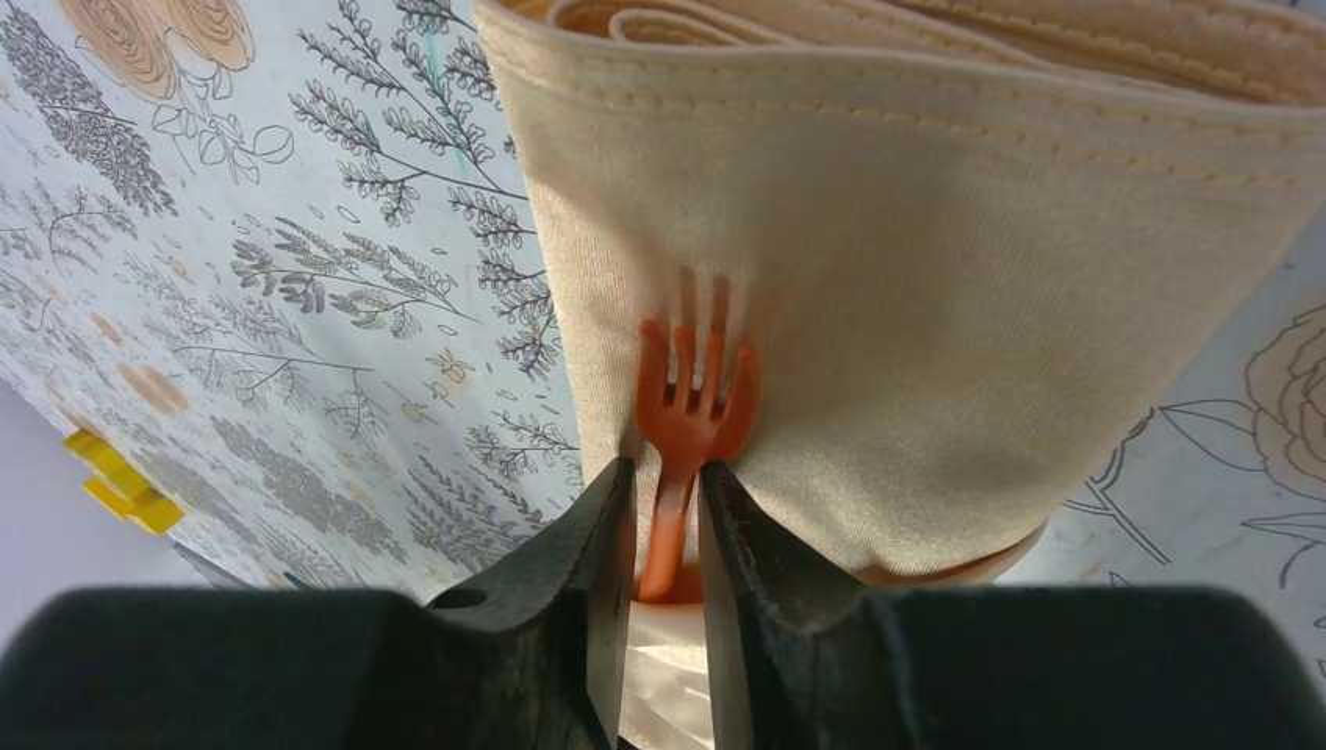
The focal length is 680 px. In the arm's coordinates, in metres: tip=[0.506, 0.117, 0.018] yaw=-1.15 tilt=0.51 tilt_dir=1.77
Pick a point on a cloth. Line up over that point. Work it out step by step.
Cloth: pixel (992, 188)
Going straight down, the gripper lands at: (665, 465)
Offset right in the picture ≈ 0.044 m
Offset up in the picture ≈ 0.077 m
Picture right, in the arm's axes = (cos(yaw), sin(yaw)) = (cos(-1.15), sin(-1.15)) = (0.408, -0.913)
Picture up, in the arm's axes = (-sin(yaw), cos(yaw)) = (0.913, 0.408)
Move = offset right × picture right + offset up × picture up = 0.044 × (0.408, -0.913) + 0.077 × (0.913, 0.408) = (0.088, -0.009) m
New position = tip + move = (0.506, 0.117) + (0.088, -0.009) = (0.594, 0.108) m
Distance to move = √(0.088² + (-0.009)²) = 0.088 m
Lined up to begin with (within 0.02 m)? 0.088 ≥ 0.02, so no
